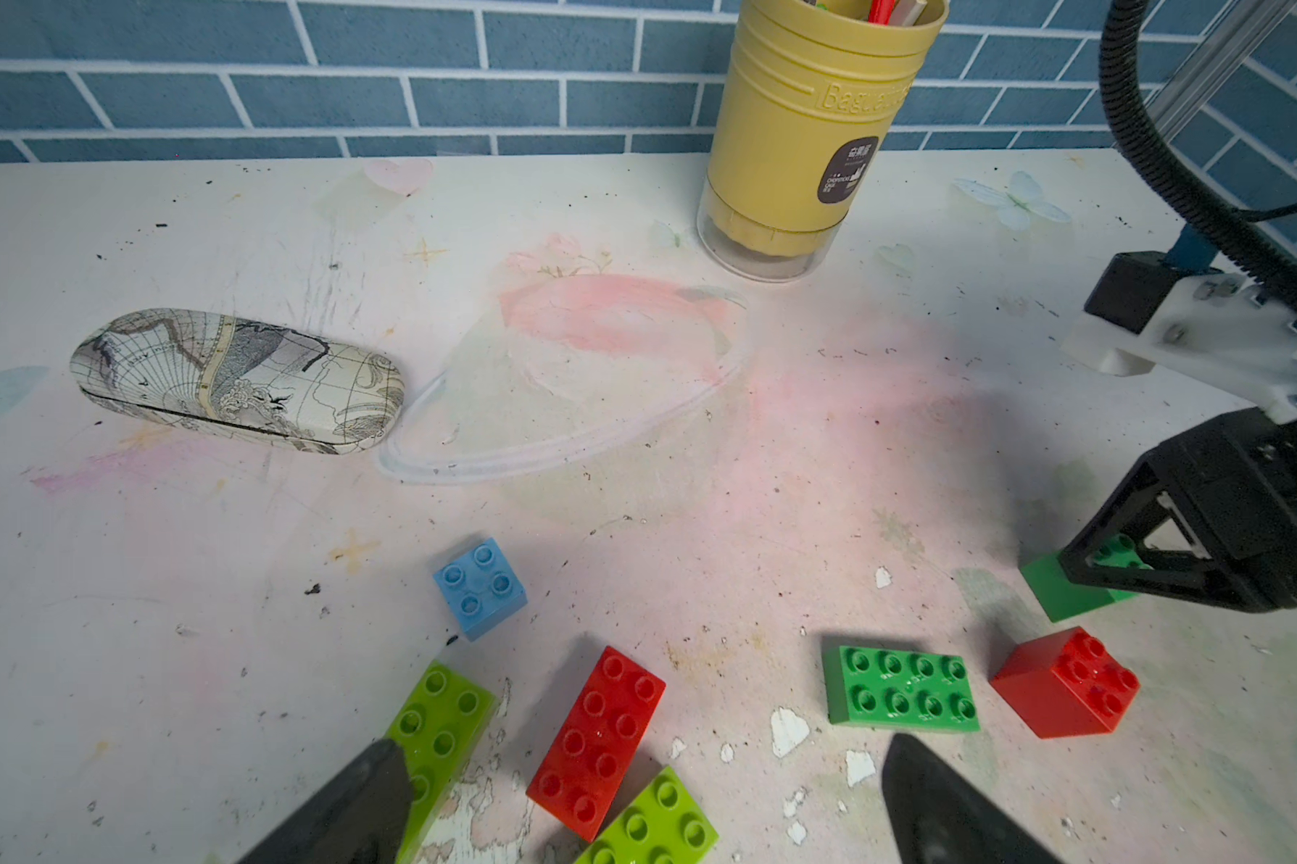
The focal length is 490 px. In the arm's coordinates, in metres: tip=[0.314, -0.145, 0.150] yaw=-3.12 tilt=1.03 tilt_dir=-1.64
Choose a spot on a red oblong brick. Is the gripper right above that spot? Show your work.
Red oblong brick: pixel (597, 741)
Spot straight below the gripper: (601, 765)
Gap right in the image ~ -0.002 m
Gap up in the image ~ 0.008 m
Image right, in the arm's axes = (cos(yaw), sin(yaw)) = (cos(-3.12), sin(-3.12)) = (-1.000, -0.022)
Image up, in the arm's axes = (-sin(yaw), cos(yaw)) = (0.022, -1.000)
Move = gap right * image right + gap up * image up = -0.002 * (-1.000, -0.022) + 0.008 * (0.022, -1.000) = (0.002, -0.008) m
Goal = tip + move = (0.314, -0.145) + (0.002, -0.008) = (0.316, -0.153) m
Distance to move = sqrt(0.002**2 + (-0.008)**2) = 0.008 m
Lined up (within 0.02 m)? 0.008 < 0.02, so yes
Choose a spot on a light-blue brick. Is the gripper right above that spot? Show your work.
Light-blue brick: pixel (478, 588)
Spot straight below the gripper: (601, 765)
Gap right in the image ~ -0.061 m
Gap up in the image ~ 0.068 m
Image right, in the arm's axes = (cos(yaw), sin(yaw)) = (cos(-3.12), sin(-3.12)) = (-1.000, -0.022)
Image up, in the arm's axes = (-sin(yaw), cos(yaw)) = (0.022, -1.000)
Move = gap right * image right + gap up * image up = -0.061 * (-1.000, -0.022) + 0.068 * (0.022, -1.000) = (0.062, -0.067) m
Goal = tip + move = (0.314, -0.145) + (0.062, -0.067) = (0.376, -0.212) m
Distance to move = sqrt(0.062**2 + (-0.067)**2) = 0.091 m
Lined up (within 0.02 m)? 0.091 >= 0.02, so no
